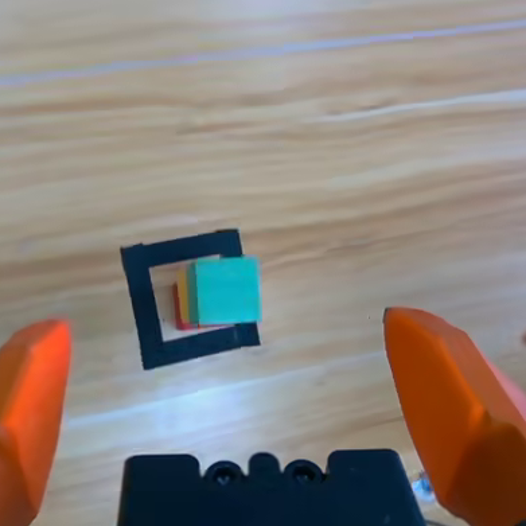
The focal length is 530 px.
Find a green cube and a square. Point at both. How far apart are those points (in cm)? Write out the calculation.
Green cube: at (229, 289), depth ≈ 35.7 cm
Square: at (137, 304), depth ≈ 43.9 cm
Difference in the image plane ≈ 7.1 cm
Depth difference = 43.9 − 35.7 = 8.2 cm
Distance = √(difference in the image plane² + depth difference²) = √(7.1² + 8.2²) = 10.8 cm
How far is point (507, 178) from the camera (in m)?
0.503
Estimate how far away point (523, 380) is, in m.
0.490
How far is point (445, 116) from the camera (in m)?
0.496
